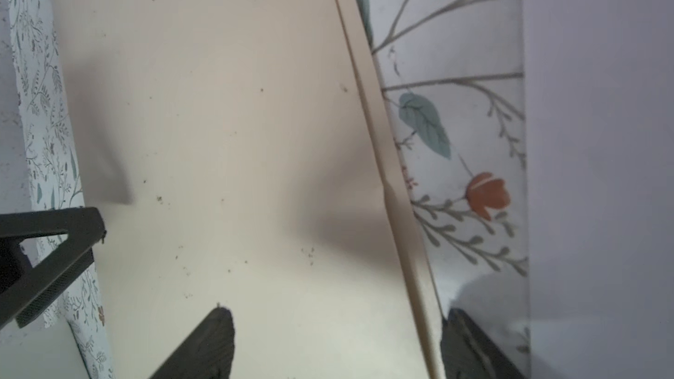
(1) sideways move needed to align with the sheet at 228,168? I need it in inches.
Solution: 1.9 inches left, approximately.
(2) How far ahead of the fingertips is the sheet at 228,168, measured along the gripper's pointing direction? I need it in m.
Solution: 0.060 metres or so.
